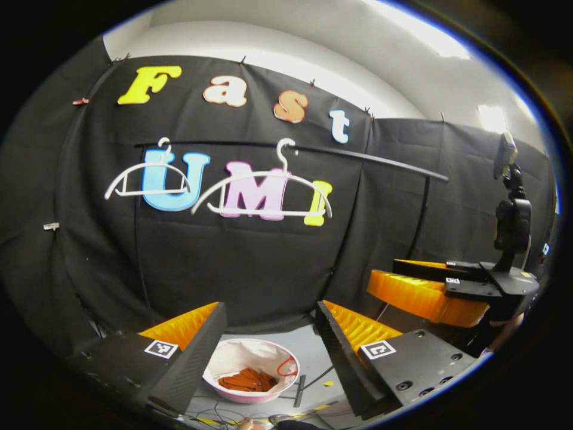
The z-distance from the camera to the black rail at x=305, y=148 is 0.412 m.
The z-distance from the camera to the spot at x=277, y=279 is 1.176 m.
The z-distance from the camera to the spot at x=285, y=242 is 1.145 m.
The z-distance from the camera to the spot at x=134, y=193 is 0.387 m.
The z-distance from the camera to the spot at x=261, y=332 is 1.160 m.
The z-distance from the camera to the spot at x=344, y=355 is 0.072 m.
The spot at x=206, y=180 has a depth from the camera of 0.845 m.
